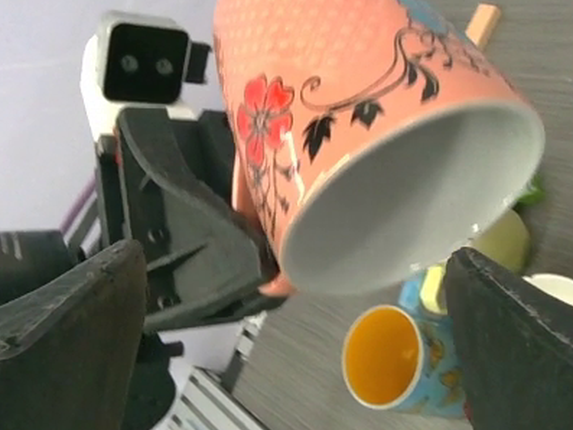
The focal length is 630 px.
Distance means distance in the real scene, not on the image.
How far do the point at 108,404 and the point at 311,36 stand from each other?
101 mm

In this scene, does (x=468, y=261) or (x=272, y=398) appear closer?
(x=468, y=261)

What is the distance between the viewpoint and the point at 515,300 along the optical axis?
0.10 m

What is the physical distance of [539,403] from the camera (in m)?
0.09

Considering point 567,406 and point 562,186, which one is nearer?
point 567,406

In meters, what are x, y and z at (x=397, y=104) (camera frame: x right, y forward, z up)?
(0.026, 0.142, 0.025)

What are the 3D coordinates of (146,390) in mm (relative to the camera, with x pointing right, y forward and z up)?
(-82, 373, -102)

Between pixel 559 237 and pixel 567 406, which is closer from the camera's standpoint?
pixel 567 406

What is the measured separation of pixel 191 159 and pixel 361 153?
16.4 cm

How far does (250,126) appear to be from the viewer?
0.561ft

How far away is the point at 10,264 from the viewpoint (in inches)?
12.43

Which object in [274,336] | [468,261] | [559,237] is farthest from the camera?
[274,336]

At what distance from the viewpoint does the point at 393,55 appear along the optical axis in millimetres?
150

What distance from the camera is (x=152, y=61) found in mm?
314

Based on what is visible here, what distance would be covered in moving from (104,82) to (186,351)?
2.075ft

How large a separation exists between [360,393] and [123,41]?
0.36m

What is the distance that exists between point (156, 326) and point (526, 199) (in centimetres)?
43.8

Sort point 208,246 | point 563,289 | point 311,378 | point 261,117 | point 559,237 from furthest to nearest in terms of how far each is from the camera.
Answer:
point 311,378
point 559,237
point 563,289
point 208,246
point 261,117

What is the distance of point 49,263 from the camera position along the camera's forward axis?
0.32m

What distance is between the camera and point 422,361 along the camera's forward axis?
0.50m

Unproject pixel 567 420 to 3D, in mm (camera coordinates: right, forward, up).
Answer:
(37, 81, -27)

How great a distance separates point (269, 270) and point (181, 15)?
60.2 cm

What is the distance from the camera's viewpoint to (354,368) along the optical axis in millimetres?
555
